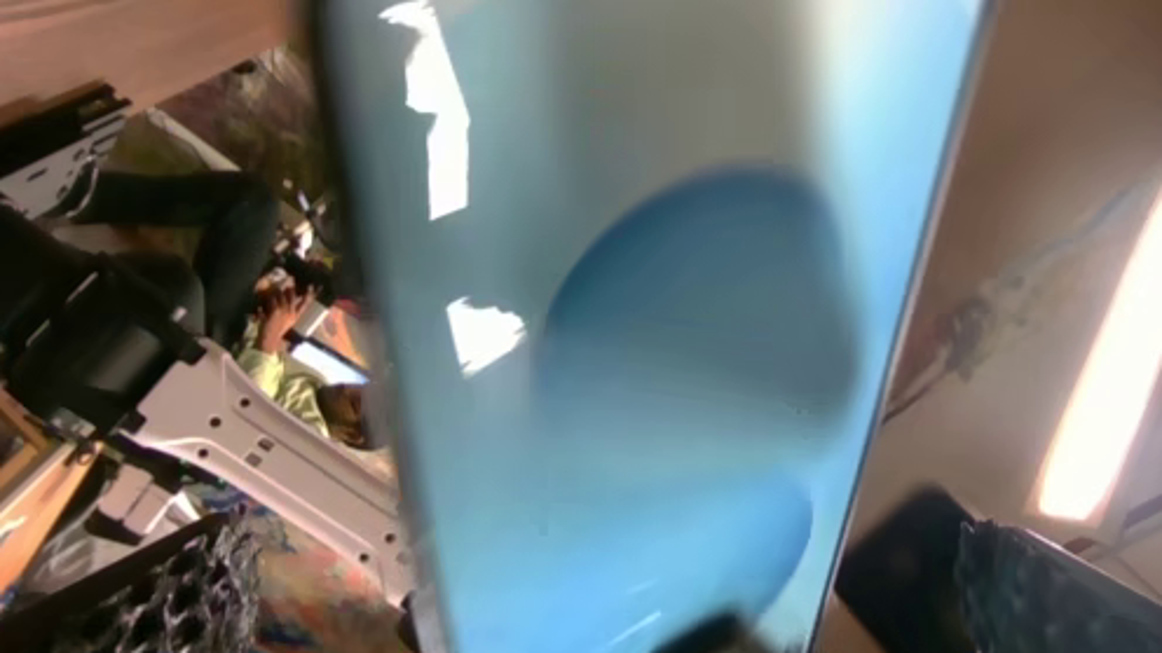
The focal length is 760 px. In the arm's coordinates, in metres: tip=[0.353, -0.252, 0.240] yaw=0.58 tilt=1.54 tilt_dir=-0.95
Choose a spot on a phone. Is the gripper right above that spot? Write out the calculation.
Phone: pixel (647, 73)
Going straight down, the gripper lands at: (537, 502)
Error right in the image ≈ 0.047 m
Error up in the image ≈ -0.001 m
Image right, in the arm's axes = (cos(yaw), sin(yaw)) = (cos(0.58), sin(0.58)) = (0.836, 0.548)
Image up, in the arm's axes = (-sin(yaw), cos(yaw)) = (-0.548, 0.836)
Move = error right × image right + error up × image up = 0.047 × (0.836, 0.548) + (-0.001) × (-0.548, 0.836) = (0.040, 0.025) m
New position = tip + move = (0.353, -0.252) + (0.040, 0.025) = (0.393, -0.227) m
Length of the move = √(0.040² + 0.025²) = 0.047 m
Lined up (within 0.02 m)? 0.047 ≥ 0.02, so no
